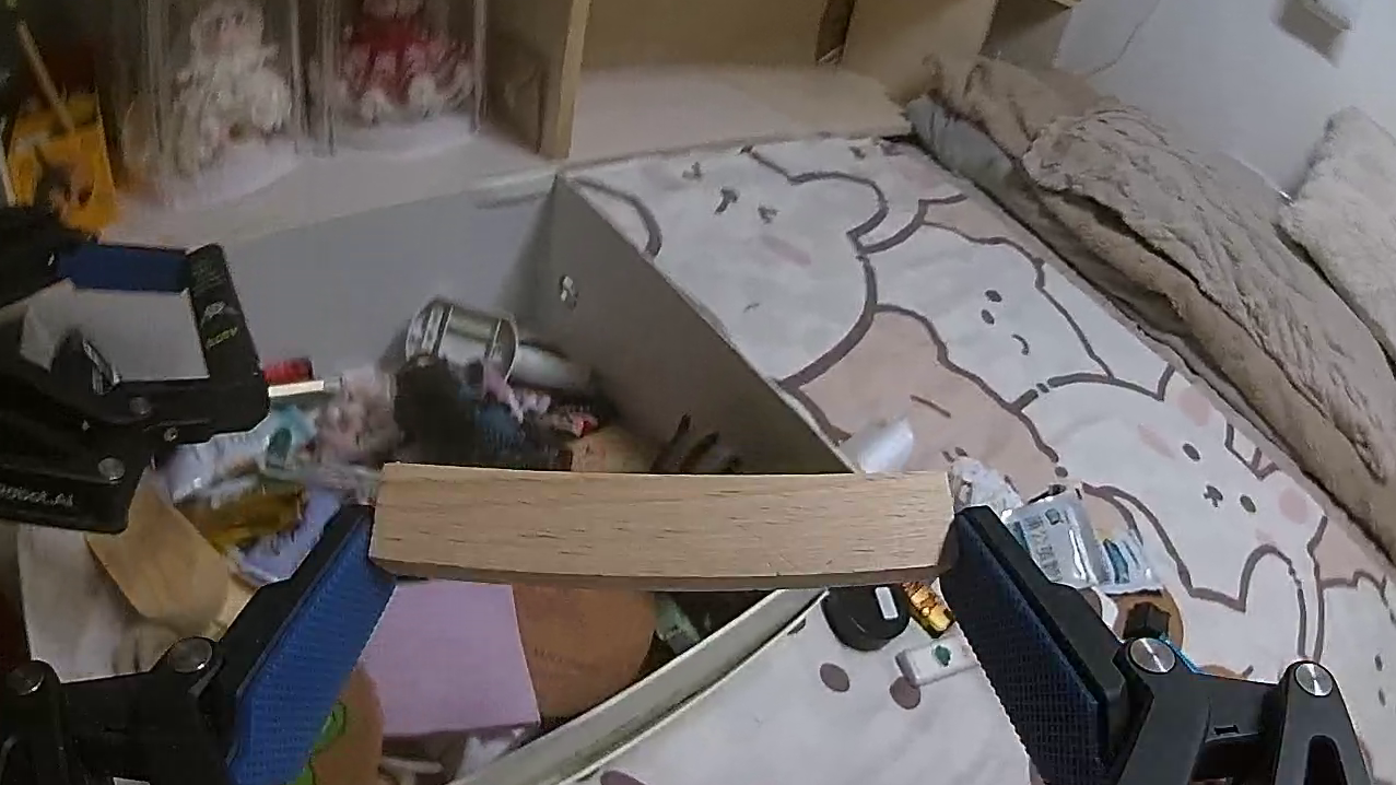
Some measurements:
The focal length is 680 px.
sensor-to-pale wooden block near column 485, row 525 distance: 4 inches
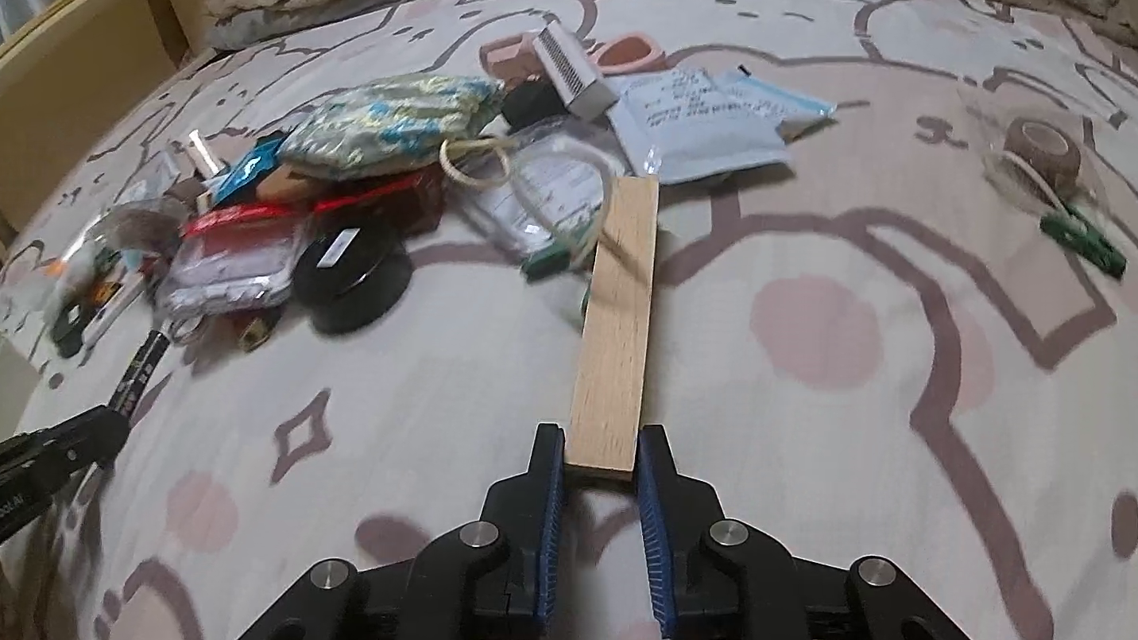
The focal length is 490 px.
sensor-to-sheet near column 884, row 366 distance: 5 inches
